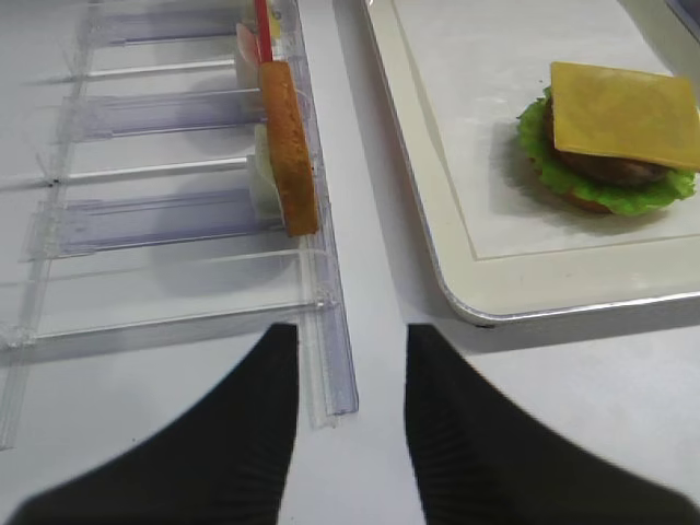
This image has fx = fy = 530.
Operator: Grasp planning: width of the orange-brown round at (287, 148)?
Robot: 1.9 centimeters.
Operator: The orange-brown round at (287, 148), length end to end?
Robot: 9.6 centimeters.
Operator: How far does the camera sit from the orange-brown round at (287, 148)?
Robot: 26.4 centimeters.
